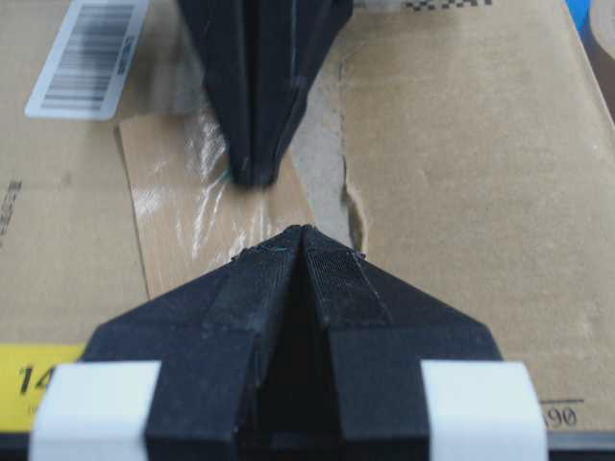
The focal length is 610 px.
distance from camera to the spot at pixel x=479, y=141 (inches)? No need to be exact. approx. 6 inches
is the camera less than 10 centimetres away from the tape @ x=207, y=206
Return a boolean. false
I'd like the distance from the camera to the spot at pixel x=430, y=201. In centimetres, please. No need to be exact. approx. 15 centimetres
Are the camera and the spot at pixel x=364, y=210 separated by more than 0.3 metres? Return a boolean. false
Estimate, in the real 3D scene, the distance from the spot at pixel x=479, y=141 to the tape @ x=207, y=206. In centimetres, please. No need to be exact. approx. 7 centimetres
